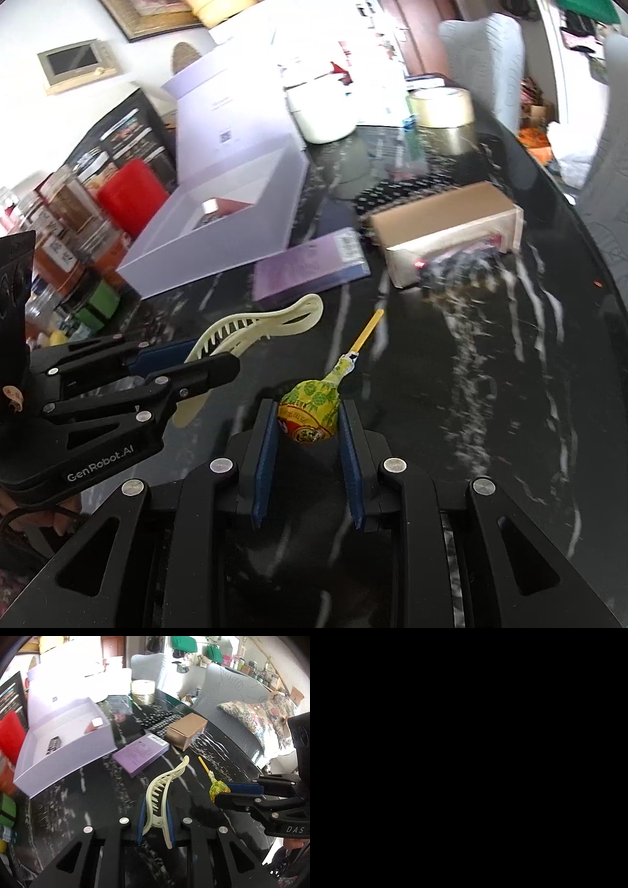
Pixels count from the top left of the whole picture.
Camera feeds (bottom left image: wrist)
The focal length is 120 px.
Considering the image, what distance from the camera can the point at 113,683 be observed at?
36.8 cm

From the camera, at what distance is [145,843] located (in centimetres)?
12.7

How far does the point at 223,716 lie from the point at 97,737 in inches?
18.66

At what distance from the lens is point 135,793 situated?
0.555 feet

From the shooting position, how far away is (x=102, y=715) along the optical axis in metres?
0.196

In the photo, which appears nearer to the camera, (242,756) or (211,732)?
(242,756)

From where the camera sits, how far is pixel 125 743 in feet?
0.759

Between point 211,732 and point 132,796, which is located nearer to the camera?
point 132,796

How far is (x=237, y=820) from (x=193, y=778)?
0.106m

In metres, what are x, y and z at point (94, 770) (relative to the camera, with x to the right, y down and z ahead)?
(-0.103, 0.006, 0.188)

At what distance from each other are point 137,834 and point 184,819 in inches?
1.40

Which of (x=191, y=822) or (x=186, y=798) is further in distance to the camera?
(x=186, y=798)

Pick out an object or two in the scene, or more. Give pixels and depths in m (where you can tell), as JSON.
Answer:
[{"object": "hair clip", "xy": [160, 796]}, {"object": "open white box", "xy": [63, 746], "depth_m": 0.141}, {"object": "tan carton", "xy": [185, 730], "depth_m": 0.203}, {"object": "purple box", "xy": [140, 754], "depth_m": 0.194}]

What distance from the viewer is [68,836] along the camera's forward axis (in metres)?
0.116

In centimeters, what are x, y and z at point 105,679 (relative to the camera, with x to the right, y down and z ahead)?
(-18.2, -32.4, 32.2)

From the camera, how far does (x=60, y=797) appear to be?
14.9 centimetres

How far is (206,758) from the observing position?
0.220 metres

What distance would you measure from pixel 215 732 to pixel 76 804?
0.349 m
